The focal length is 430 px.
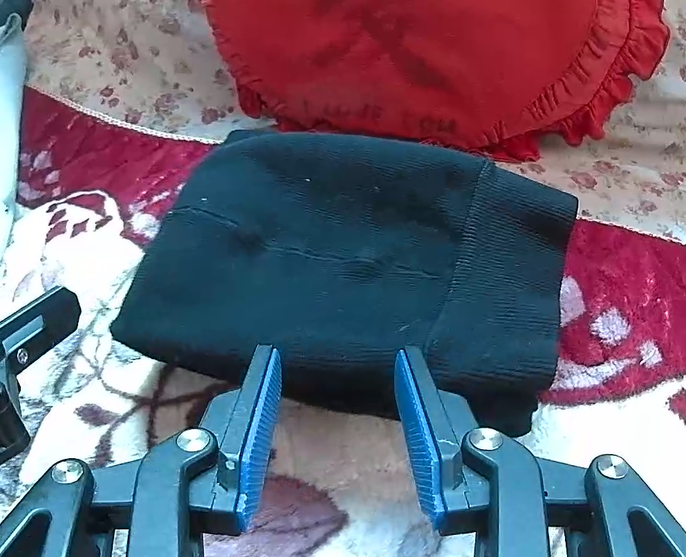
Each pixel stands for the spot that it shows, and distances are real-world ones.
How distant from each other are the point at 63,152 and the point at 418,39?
0.40 meters

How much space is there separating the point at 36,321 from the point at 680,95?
49.7 centimetres

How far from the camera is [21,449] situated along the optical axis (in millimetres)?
80

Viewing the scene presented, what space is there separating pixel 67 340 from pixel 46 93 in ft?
1.27

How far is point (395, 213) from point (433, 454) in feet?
0.46

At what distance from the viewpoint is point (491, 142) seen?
0.33 metres

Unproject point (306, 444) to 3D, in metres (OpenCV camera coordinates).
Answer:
(-0.016, 0.078, 0.189)

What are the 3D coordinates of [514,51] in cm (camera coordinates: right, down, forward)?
(13.1, -16.8, 26.8)

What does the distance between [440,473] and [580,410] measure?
0.458 feet

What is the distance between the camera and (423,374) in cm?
10.6

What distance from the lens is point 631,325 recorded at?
0.626 feet

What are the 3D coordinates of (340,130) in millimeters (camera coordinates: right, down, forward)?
(-2, -133, 369)

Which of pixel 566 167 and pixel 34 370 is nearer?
pixel 34 370

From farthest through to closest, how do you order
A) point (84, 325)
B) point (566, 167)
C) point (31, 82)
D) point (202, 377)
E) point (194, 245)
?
point (31, 82) > point (566, 167) > point (84, 325) > point (202, 377) > point (194, 245)

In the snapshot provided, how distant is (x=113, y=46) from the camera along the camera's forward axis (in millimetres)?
477

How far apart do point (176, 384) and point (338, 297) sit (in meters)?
0.11

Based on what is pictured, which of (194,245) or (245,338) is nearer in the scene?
(245,338)

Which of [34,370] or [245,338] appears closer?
[245,338]

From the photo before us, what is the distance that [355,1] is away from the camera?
0.27 metres

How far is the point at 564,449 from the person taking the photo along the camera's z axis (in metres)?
0.17

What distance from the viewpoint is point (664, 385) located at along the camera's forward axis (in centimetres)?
16.8

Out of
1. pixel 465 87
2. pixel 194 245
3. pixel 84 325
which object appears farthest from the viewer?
pixel 465 87

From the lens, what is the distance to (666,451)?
0.15m
